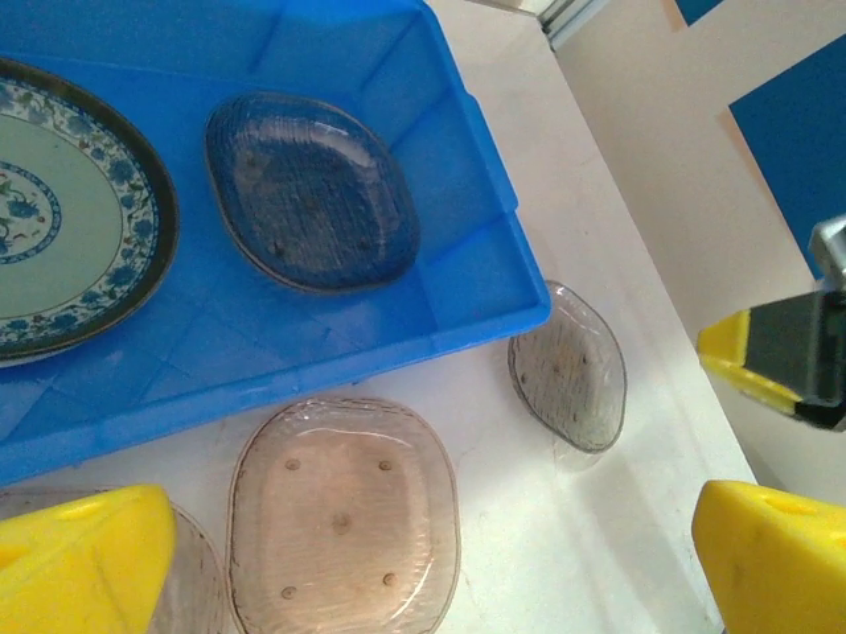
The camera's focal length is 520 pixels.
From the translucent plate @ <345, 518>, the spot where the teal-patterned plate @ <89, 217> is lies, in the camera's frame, 121 mm to the left, 169 mm up and 48 mm back.
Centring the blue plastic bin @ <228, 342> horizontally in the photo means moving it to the right.
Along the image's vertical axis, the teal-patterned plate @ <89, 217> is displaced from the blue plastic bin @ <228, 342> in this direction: up.
